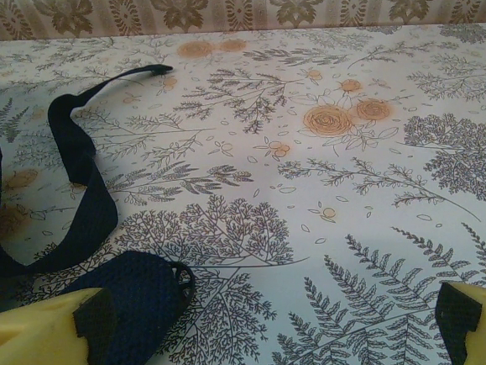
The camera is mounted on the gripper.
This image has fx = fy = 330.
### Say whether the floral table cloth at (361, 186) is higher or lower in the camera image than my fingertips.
The floral table cloth at (361, 186) is higher in the camera image.

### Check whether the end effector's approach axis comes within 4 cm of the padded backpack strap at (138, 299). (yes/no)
No.

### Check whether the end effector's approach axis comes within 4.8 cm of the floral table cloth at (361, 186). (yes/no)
No.

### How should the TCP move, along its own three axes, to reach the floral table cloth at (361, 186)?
It's 6.1 cm right, 2.8 cm down and 12.9 cm forward in the gripper's frame.

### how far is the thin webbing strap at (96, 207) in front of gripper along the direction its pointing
Something like 9.8 cm.

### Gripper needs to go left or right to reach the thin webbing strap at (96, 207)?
Should be left.

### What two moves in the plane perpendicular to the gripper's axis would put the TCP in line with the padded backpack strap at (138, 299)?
Move 6.1 cm left and 4.2 cm down.

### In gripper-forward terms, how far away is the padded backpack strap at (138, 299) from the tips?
About 4.2 cm, forward only.

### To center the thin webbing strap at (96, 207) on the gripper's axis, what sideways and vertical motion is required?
To center the thin webbing strap at (96, 207) on the tool axis, the gripper moves 10.3 cm left and 2.6 cm down.

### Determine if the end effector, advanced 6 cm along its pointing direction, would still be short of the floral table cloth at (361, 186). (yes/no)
Yes.

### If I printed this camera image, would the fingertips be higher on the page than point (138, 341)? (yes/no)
Yes.

